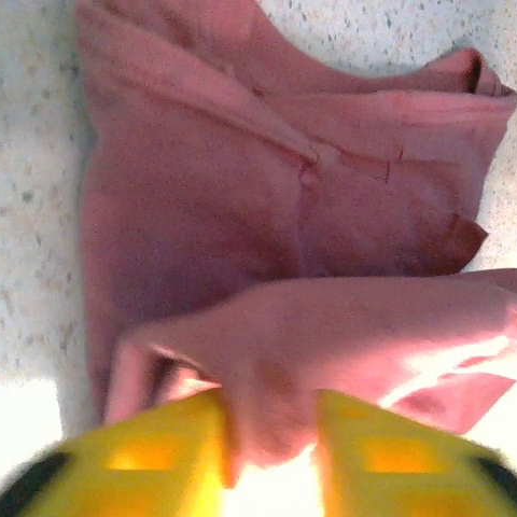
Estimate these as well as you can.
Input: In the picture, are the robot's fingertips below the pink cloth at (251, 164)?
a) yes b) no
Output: a
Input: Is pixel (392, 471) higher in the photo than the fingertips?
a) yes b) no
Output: b
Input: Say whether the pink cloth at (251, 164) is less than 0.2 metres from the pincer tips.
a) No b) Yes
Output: b
